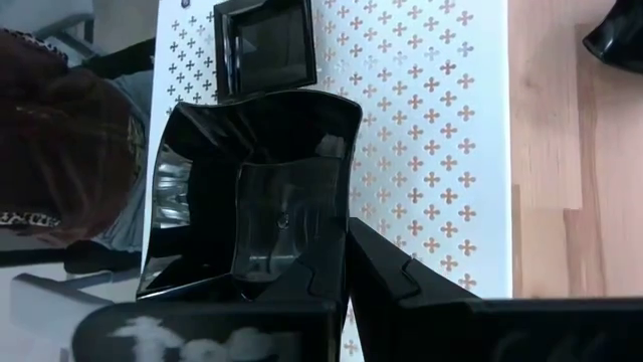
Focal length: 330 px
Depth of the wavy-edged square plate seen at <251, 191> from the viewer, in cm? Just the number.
15.2
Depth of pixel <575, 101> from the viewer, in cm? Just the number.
26.8
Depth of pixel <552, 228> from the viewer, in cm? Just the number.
26.7
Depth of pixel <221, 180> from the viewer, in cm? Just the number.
14.9
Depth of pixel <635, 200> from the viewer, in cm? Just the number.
24.8
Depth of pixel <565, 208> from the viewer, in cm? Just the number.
26.5
